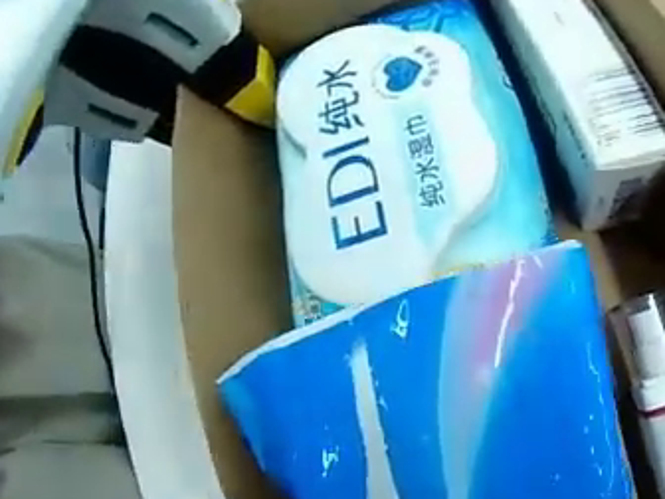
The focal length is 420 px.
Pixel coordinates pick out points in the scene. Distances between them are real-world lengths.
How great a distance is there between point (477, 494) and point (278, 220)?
142 millimetres

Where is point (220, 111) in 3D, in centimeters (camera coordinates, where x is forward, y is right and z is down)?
(17.2, -5.2, -6.0)

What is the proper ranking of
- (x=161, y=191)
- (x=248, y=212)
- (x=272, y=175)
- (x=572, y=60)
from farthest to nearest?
(x=161, y=191), (x=272, y=175), (x=248, y=212), (x=572, y=60)

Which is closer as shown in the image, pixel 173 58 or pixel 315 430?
pixel 315 430

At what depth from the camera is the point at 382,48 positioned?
0.472 ft

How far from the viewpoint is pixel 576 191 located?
0.417ft

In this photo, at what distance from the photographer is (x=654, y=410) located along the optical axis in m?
0.097

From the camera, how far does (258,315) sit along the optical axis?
5.82 inches

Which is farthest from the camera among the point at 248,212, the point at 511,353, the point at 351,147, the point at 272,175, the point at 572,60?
the point at 272,175

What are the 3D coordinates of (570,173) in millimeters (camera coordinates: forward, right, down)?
(123, 77, -29)

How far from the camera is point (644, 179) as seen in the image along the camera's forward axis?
0.098 meters

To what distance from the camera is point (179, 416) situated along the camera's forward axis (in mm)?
231

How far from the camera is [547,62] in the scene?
10.9 cm

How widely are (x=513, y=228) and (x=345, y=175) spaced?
0.056 m

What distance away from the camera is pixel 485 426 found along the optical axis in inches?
2.51

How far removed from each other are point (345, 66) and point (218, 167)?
60 mm

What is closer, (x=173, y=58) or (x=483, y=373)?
(x=483, y=373)

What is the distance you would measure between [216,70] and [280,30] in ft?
0.117

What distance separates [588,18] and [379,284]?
0.368ft

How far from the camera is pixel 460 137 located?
0.397 feet

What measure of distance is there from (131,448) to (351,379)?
261 millimetres

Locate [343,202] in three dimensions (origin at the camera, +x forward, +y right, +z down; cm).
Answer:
(13.3, 0.3, -1.5)

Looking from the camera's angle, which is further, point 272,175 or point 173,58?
point 272,175
